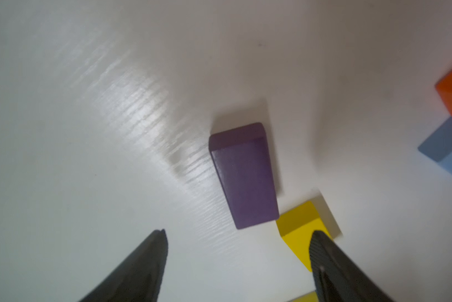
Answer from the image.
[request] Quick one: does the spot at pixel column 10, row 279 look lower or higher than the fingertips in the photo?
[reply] lower
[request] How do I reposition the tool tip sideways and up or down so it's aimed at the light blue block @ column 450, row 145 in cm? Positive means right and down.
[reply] (12.6, -3.3)
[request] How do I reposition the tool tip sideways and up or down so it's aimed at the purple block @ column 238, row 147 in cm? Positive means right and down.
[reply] (0.0, -4.1)
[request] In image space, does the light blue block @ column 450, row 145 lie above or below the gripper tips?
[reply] above
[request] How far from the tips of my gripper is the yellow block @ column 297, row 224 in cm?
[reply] 5.3
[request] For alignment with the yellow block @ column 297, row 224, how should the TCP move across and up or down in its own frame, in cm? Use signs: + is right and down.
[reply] (4.0, 2.1)
